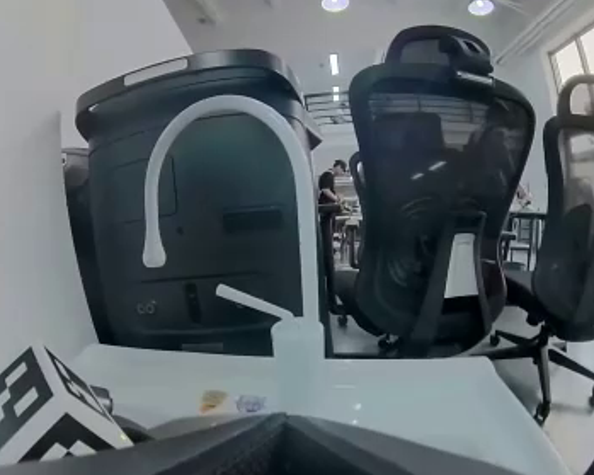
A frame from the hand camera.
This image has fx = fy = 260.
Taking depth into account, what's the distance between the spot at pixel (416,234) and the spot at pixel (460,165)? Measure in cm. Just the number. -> 20.0
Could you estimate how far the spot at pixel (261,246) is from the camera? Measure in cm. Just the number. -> 50.3
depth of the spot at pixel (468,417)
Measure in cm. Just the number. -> 21.0
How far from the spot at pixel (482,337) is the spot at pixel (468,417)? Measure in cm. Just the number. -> 51.8
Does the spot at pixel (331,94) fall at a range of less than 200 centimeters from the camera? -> No.
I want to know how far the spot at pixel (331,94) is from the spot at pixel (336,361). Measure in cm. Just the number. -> 591.0
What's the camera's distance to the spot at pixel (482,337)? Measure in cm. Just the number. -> 59.9
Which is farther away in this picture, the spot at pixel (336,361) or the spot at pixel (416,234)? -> spot at pixel (416,234)
